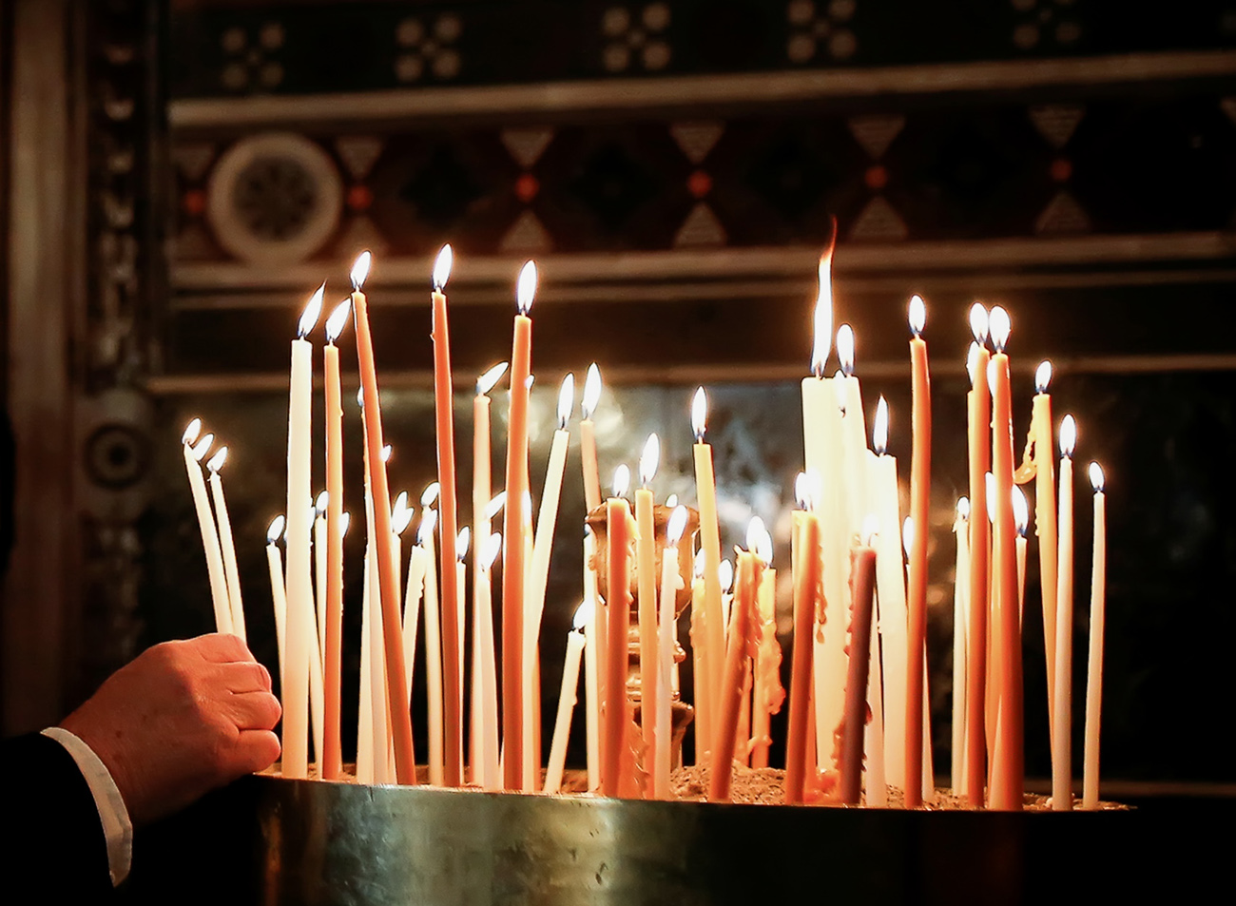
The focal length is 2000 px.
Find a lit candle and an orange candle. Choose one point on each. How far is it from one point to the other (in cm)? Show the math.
Lit candle: pixel (382, 530), depth ≈ 110.0 cm
Orange candle: pixel (448, 534), depth ≈ 107.2 cm
Offset in the image plane ≈ 3.8 cm
Depth offset = 110.0 - 107.2 = 2.8 cm
Total distance = sqrt(offset in the image plane^2 + depth offset^2) = sqrt(3.8^2 + 2.8^2) = 4.7 cm
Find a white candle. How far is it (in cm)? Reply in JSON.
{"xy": [298, 548], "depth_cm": 112.7}
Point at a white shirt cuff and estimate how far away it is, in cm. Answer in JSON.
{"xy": [103, 802], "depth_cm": 115.7}
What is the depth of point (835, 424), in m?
1.11
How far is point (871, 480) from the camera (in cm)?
112.4
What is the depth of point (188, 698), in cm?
116.9
